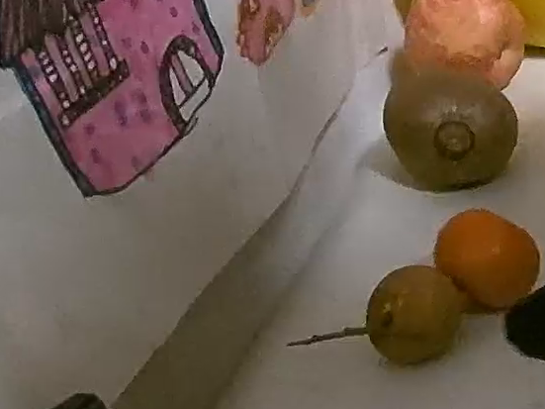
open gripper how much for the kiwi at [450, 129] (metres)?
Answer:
0.055 metres
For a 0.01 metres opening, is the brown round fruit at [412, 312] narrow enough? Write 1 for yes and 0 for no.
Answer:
0
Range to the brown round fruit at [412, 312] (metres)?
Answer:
0.207 metres
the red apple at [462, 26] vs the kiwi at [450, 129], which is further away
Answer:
The red apple
